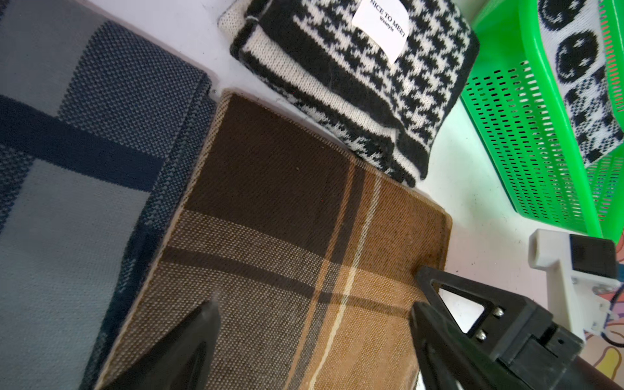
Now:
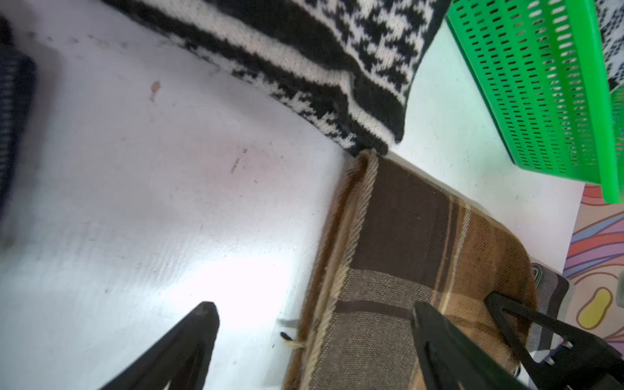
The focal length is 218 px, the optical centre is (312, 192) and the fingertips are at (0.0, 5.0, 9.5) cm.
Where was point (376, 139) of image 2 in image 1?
[408, 175]
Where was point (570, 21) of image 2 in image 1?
[547, 108]
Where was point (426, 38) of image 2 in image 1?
[445, 110]
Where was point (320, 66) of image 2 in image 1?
[379, 124]
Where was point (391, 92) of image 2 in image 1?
[421, 144]
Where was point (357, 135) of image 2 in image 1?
[395, 170]
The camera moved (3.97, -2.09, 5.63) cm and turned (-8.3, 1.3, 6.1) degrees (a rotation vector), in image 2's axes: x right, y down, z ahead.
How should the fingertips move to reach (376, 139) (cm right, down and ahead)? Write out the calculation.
In image 1: (408, 175)
Lens distortion: small
Corrected for the turn = (408, 175) rotated by (8.3, -1.3, -6.1) degrees = (400, 133)
Disparity in x = 400 - 376 = 24 px
Pixels from centre = 400 - 312 = 88 px
Depth = (focal length * move right - pixels from centre * move ahead) / disparity = (218 * 3.97 - 88 * 5.63) / 24 = (865.46 - 495.44) / 24 = 370.02 / 24 = 15.4 cm
Right of the camera ≈ 4.5 cm
Down from the camera ≈ -3.5 cm
Offset = (right, down, depth) - fingertips = (4.5, -3.5, 15.4) - (0.0, 5.0, 9.5) = (4.5, -8.5, 5.9) cm
Is that point where the fingertips would close? no
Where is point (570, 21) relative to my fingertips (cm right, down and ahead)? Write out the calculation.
In image 1: (547, 108)
Lens distortion: small
Corrected for the turn = (547, 108) rotated by (8.3, -1.3, -6.1) degrees = (542, 46)
Disparity in x = 542 - 570 = -28 px
Pixels from centre = 542 - 312 = 230 px
Depth = (focal length * move right - pixels from centre * move ahead) / disparity = (218 * 3.97 - 230 * 5.63) / (-28) = (865.46 - 1294.9) / (-28) = -429.44 / (-28) = 15.3 cm
Right of the camera ≈ 18.2 cm
Down from the camera ≈ -11.2 cm
Offset = (right, down, depth) - fingertips = (18.2, -11.2, 15.3) - (0.0, 5.0, 9.5) = (18.2, -16.2, 5.8) cm
Is that point where the fingertips would close? no
